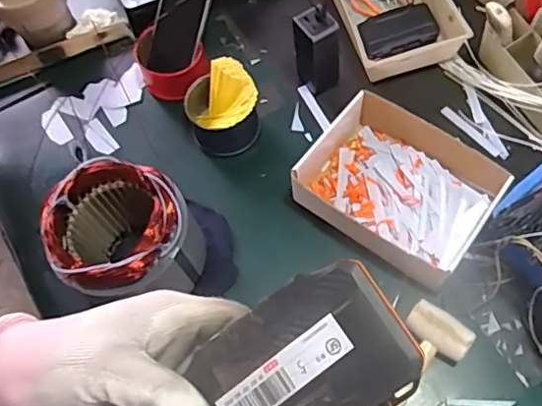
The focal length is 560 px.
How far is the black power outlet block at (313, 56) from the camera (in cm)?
83.7
